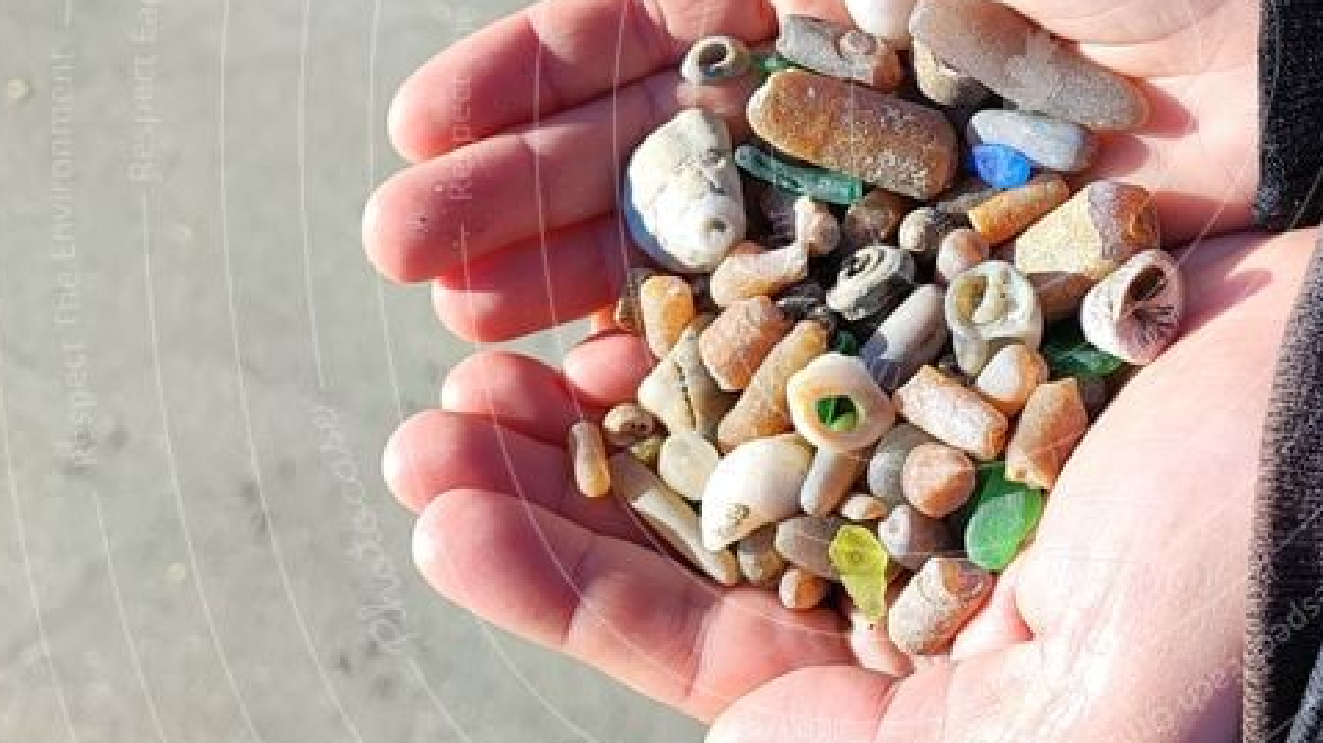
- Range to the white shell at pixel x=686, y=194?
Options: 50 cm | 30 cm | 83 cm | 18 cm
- 50 cm
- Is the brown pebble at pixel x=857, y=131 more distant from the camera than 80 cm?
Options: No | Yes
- No
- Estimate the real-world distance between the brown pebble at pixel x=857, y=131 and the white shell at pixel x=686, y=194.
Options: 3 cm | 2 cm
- 3 cm
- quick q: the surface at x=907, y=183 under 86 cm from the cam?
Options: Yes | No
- Yes
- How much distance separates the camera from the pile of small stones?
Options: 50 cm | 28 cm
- 50 cm
